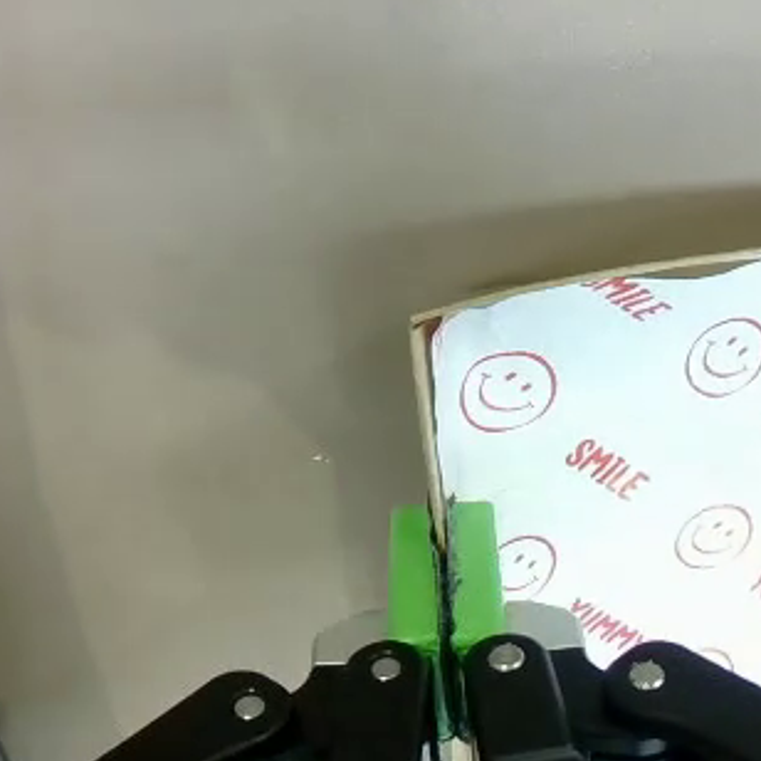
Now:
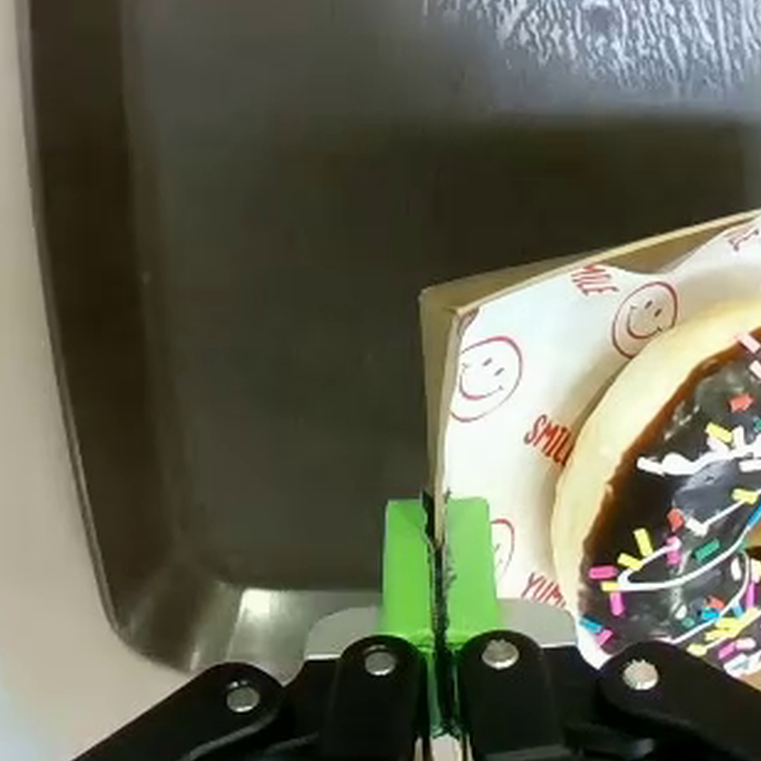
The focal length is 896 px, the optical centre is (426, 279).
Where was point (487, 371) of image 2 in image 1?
moved
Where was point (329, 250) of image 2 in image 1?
out of view
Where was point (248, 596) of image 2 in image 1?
out of view
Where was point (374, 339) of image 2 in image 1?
out of view
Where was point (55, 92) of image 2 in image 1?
out of view
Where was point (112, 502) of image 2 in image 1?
out of view
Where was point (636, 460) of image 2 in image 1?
out of view
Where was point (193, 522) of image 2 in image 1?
out of view
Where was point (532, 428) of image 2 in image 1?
moved
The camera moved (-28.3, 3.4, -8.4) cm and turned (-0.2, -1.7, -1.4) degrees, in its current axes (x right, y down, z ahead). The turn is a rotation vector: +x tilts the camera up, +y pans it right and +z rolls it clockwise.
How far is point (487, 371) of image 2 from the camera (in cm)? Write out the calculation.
Same point in image 1: it moved, so can't triangulate
Depth by eye ≈ 15.8 cm
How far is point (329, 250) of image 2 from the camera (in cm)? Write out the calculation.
Same point in image 1: out of view, so can't triangulate
Depth by eye ≈ 24.4 cm
